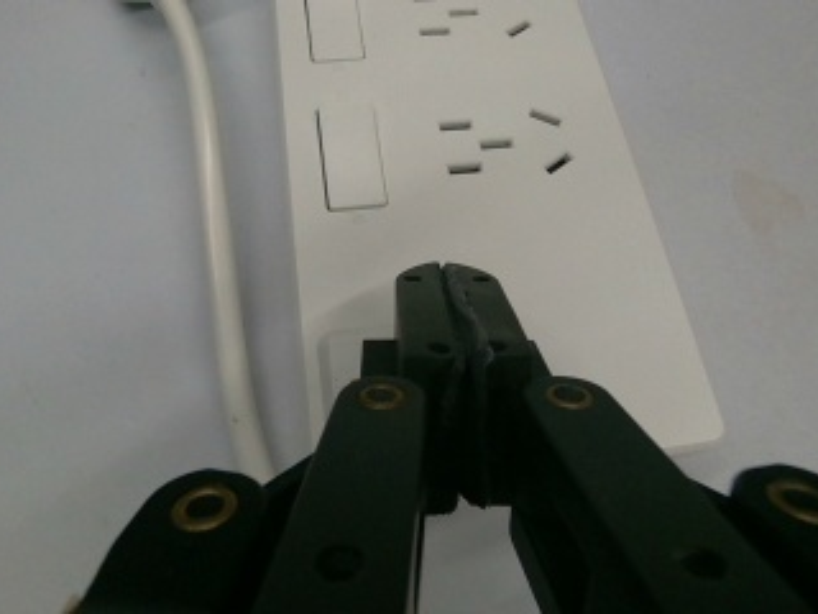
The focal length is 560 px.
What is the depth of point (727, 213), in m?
0.162
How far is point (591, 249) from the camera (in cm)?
12.7
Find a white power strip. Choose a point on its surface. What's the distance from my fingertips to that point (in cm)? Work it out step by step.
Where the fingertips would meet: at (451, 344), depth ≈ 11.4 cm
White power strip: at (502, 216), depth ≈ 12.9 cm
Ahead = object depth - fingertip depth = 12.9 - 11.4 = 1.5 cm
Right of the fingertips ≈ 1.3 cm
Down from the fingertips ≈ -2.9 cm
Total distance = √(ahead² + right² + down²) = √(1.5² + 1.3² + (-2.9)²) = 3.5 cm
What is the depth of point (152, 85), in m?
0.166
